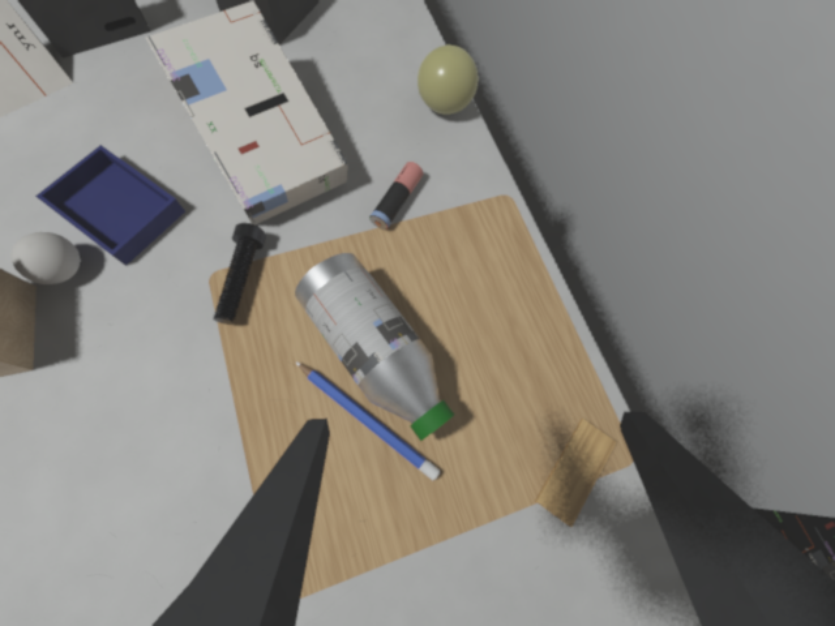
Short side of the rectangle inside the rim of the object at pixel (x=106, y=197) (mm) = 59
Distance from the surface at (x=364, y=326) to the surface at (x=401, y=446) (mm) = 93
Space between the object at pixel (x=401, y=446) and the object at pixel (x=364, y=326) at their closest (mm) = 12
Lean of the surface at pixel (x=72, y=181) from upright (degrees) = 2
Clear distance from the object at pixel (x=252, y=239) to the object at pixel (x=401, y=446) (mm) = 56
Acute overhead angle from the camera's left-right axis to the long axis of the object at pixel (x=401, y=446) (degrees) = 37
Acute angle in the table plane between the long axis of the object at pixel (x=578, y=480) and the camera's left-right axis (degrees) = 54
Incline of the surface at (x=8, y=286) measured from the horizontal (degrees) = 90
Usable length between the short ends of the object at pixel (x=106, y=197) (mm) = 81
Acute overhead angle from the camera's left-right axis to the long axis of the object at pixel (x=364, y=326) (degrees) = 53
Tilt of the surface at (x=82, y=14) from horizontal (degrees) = 90
